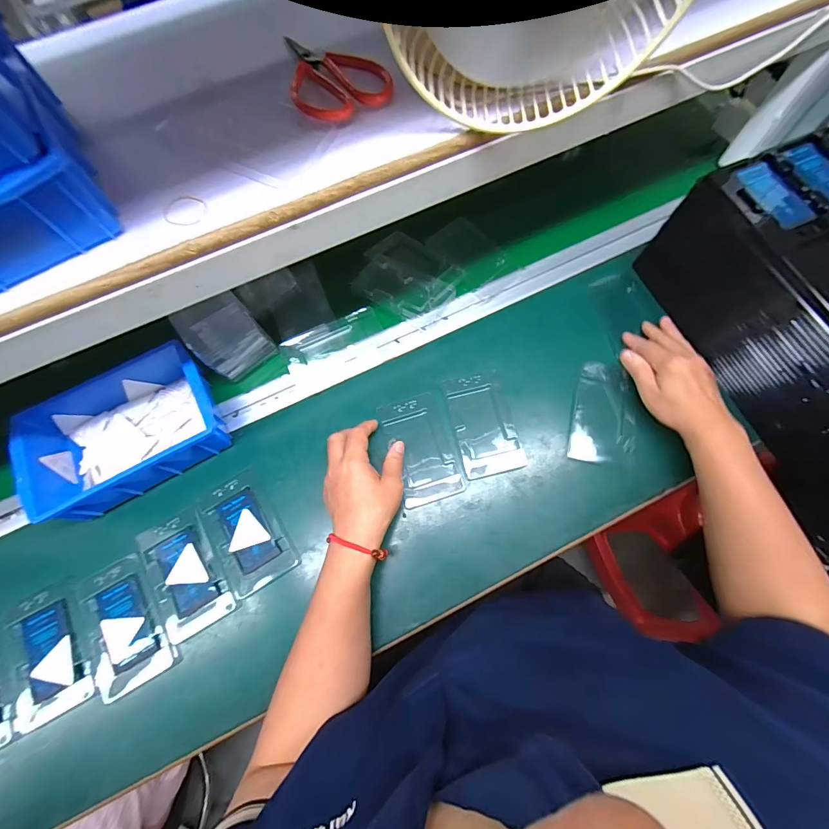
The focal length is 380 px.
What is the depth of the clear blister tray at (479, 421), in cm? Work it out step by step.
Edge pixels: (469, 377), (498, 474)
Actual size ≈ 12.5 cm
Size in pixels = sqrt((498 - 469)^2 + (474 - 377)^2) = 101 px
Depth = focal length * actual size / size in pixels = 380 * 12.5 / 101 = 47.0 cm
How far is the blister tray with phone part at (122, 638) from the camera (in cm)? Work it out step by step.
Edge pixels: (97, 573), (144, 685)
Actual size ≈ 13.0 cm
Size in pixels = sqrt((144 - 97)^2 + (685 - 573)^2) = 121 px
Depth = focal length * actual size / size in pixels = 380 * 13.0 / 121 = 40.8 cm
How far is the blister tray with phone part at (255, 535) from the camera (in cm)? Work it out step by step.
Edge pixels: (219, 487), (272, 582)
Actual size ≈ 12.3 cm
Size in pixels = sqrt((272 - 219)^2 + (582 - 487)^2) = 109 px
Depth = focal length * actual size / size in pixels = 380 * 12.3 / 109 = 42.9 cm
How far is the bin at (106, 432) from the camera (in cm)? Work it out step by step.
Edge pixels: (15, 485), (211, 394)
Actual size ≈ 25.2 cm
Size in pixels = sqrt((211 - 15)^2 + (485 - 394)^2) = 216 px
Depth = focal length * actual size / size in pixels = 380 * 25.2 / 216 = 44.3 cm
